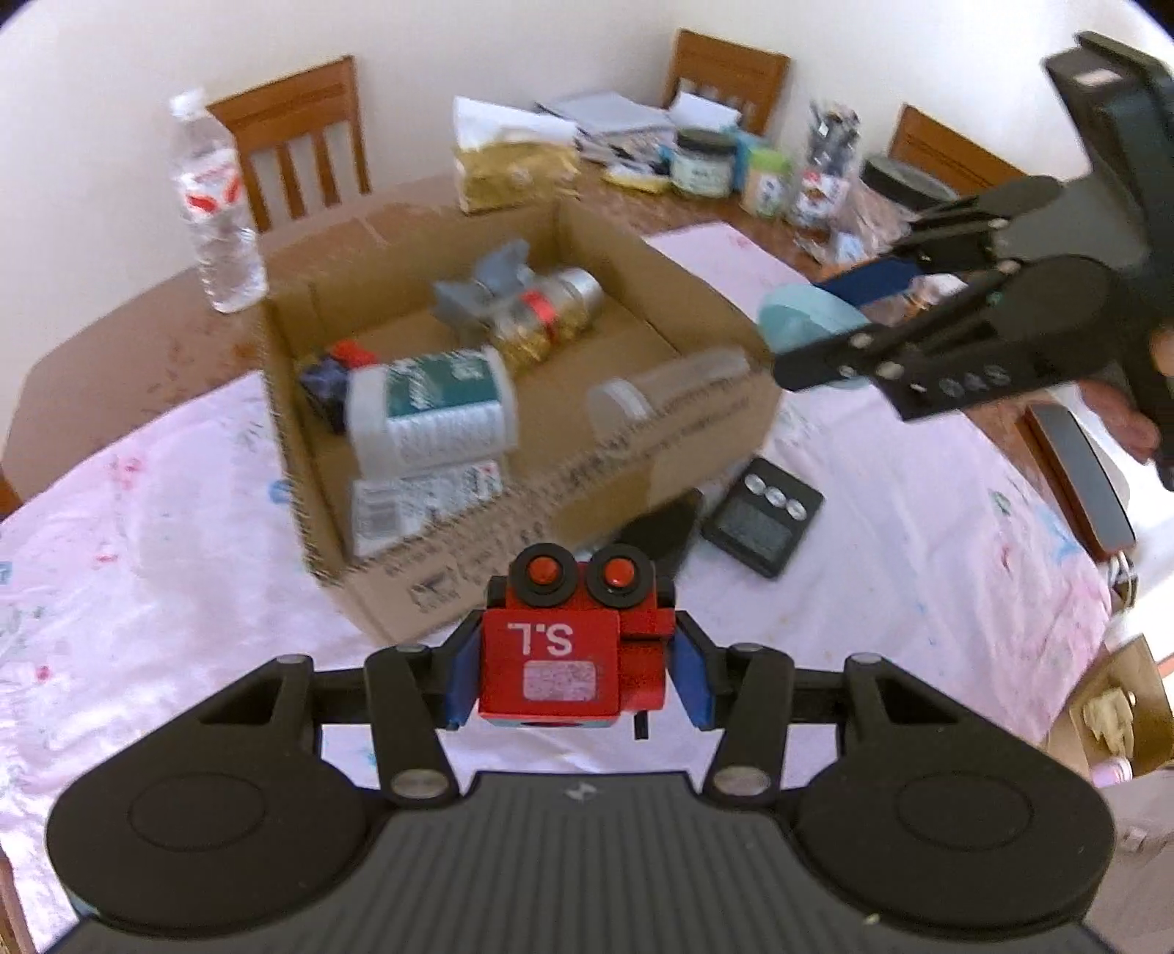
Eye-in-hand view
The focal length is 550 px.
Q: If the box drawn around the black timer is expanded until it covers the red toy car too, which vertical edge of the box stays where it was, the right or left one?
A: Right
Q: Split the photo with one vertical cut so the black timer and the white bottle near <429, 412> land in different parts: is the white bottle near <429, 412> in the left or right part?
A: Left
